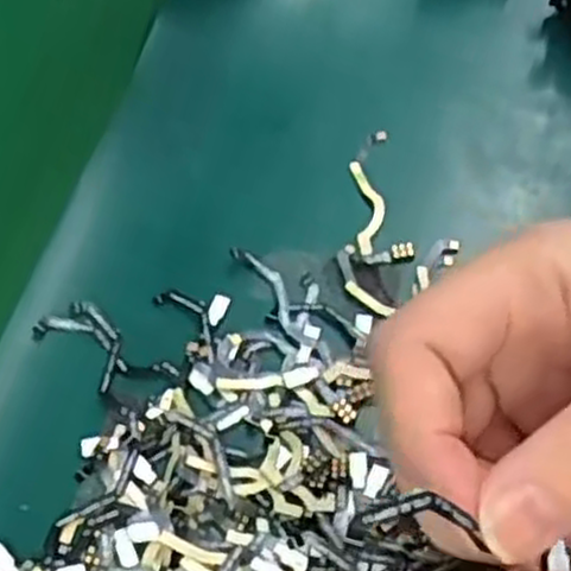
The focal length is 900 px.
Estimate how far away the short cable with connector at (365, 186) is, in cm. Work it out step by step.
Opposite edges: (368, 139), (368, 257)
Real size ≈ 4.1 cm
Apparent size = 257 − 139 = 118 px
Distance = focal length × real size / apparent size = 900 × 4.1 / 118 = 31.3 cm
